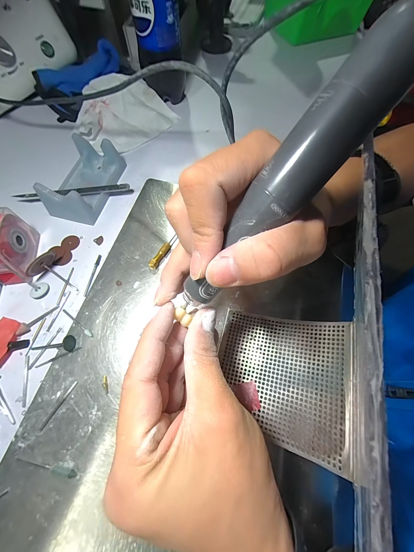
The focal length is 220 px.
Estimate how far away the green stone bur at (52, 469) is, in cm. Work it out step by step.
Endpoints: (18, 456), (76, 476)
Real span ≈ 5.0 cm
Apparent span = √((76 − 18)² + (476 − 456)²) = 61 px
Distance = focal length × real span / apparent span = 220 × 5.0 / 61 = 18.0 cm
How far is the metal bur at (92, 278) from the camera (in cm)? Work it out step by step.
Endpoints: (100, 255), (84, 296)
Real span ≈ 5.0 cm
Apparent span = √((100 − 84)² + (296 − 255)²) = 44 px
Distance = focal length × real span / apparent span = 220 × 5.0 / 44 = 25.0 cm
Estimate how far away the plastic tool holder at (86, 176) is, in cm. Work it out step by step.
Endpoints: (104, 138), (60, 218)
Real span ≈ 11.5 cm
Apparent span = √((104 − 60)² + (218 − 138)²) = 91 px
Distance = focal length × real span / apparent span = 220 × 11.5 / 91 = 27.8 cm
